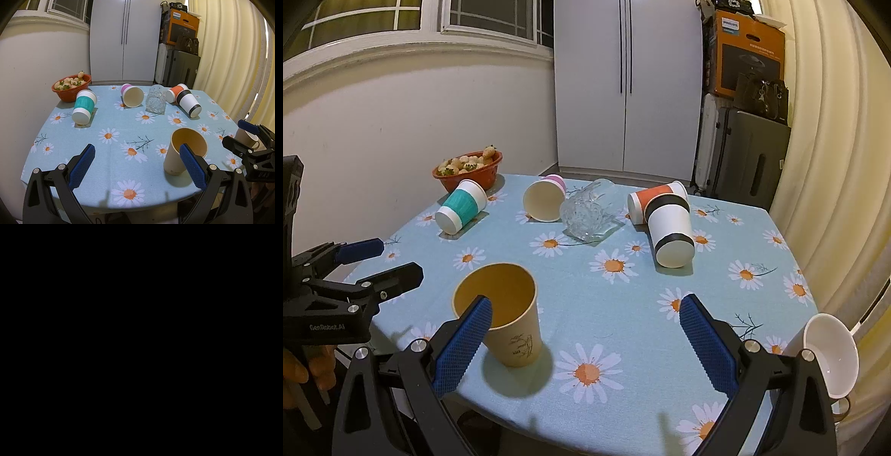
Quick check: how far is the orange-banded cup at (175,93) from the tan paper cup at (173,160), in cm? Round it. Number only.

30

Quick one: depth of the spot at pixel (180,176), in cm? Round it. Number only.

19

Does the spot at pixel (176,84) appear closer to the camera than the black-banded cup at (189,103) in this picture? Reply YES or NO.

NO

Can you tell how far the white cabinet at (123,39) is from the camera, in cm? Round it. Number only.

123

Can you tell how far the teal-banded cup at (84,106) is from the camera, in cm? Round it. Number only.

27

